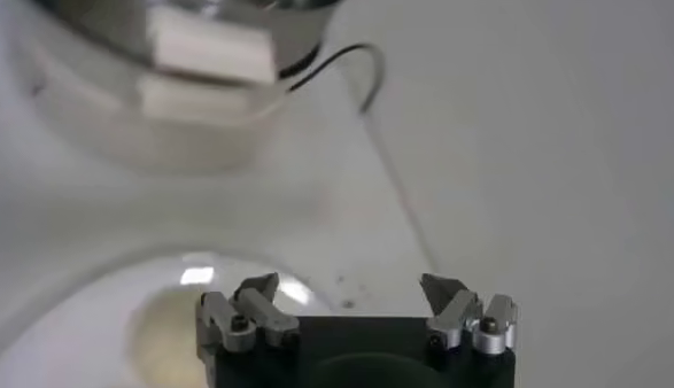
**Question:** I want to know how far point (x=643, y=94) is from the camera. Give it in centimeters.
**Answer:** 32.6

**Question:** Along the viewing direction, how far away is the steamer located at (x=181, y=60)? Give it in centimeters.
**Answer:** 29.3

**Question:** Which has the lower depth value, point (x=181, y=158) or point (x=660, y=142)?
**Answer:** point (x=660, y=142)

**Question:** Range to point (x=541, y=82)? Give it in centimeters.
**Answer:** 40.7

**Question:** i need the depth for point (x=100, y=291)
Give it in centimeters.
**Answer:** 29.4

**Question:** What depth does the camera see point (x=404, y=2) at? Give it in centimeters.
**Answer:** 57.4

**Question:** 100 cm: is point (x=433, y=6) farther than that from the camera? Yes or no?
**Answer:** no

